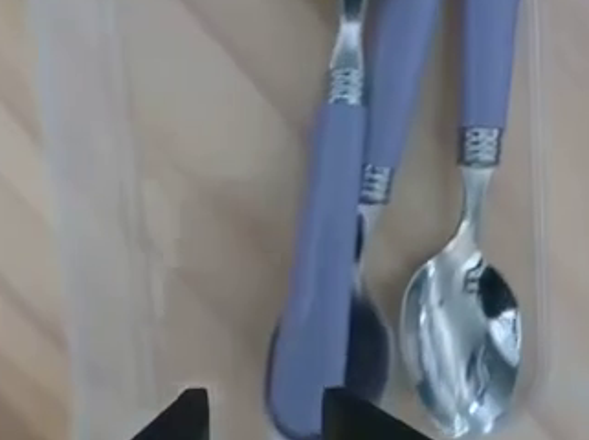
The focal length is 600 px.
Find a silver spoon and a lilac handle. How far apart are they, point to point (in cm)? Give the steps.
Silver spoon: at (461, 310), depth ~ 17.7 cm
Lilac handle: at (309, 351), depth ~ 16.7 cm
Gap across the image ~ 4.8 cm
Depth gap = 17.7 - 16.7 = 1.0 cm
Total distance = sqrt(gap across the image**2 + depth gap**2) = sqrt(4.8**2 + 1.0**2) = 4.9 cm
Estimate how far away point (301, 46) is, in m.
0.171
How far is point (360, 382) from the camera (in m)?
0.171
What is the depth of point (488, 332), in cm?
17.7
